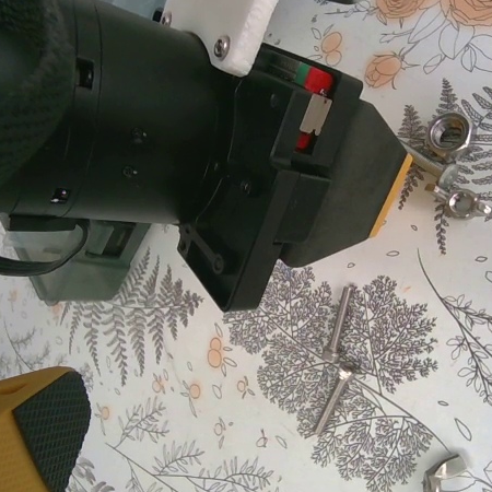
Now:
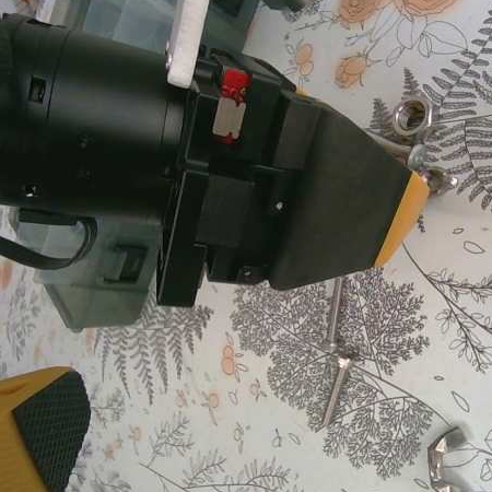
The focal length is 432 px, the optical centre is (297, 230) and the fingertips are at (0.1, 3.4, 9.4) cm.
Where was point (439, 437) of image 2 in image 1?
[439, 462]
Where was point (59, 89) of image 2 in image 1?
[108, 72]
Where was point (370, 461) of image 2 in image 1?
[360, 475]
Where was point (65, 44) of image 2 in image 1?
[99, 16]
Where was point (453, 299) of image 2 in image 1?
[467, 326]
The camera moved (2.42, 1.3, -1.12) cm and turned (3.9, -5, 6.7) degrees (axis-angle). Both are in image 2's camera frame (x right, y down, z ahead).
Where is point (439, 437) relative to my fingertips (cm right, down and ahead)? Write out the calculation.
In image 1: (439, 462)
Lens distortion: small
Corrected for the turn = (439, 462) rotated by (-3.9, 5, -6.7) degrees = (519, 489)
Disparity in x = 519 - 439 = 80 px
Pixels from centre = 519 - 297 = 222 px
Depth = (focal length * move right - pixels from centre * move ahead) / disparity = (432 * 2.42 - 222 * (-1.12)) / 80 = (1045.44 - (-248.64)) / 80 = 1294.08 / 80 = 16.2 cm
Right of the camera = (x - centre x) * depth / focal length = (439 - 297) * 16.2 / 432 = 5.3 cm
Down from the camera = (y - centre y) * depth / focal length = (437 - 230) * 16.2 / 432 = 7.8 cm
Offset = (right, down, depth) - fingertips = (5.3, 7.8, 16.2) - (0.1, 3.4, 9.4) = (5.2, 4.4, 6.8) cm
Between the fingers? no
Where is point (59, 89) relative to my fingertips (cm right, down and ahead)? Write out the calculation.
In image 1: (108, 72)
Lens distortion: small
Corrected for the turn = (108, 72) rotated by (-3.9, 5, -6.7) degrees = (140, 129)
Disparity in x = 140 - 59 = 81 px
Pixels from centre = 140 - 297 = -157 px
Depth = (focal length * move right - pixels from centre * move ahead) / disparity = (432 * 2.42 - (-157) * (-1.12)) / 81 = (1045.44 - 175.84) / 81 = 869.6 / 81 = 10.7 cm
Right of the camera = (x - centre x) * depth / focal length = (59 - 297) * 10.7 / 432 = -5.9 cm
Down from the camera = (y - centre y) * depth / focal length = (89 - 230) * 10.7 / 432 = -3.5 cm
Offset = (right, down, depth) - fingertips = (-5.9, -3.5, 10.7) - (0.1, 3.4, 9.4) = (-6.0, -6.9, 1.3) cm
Between the fingers? no
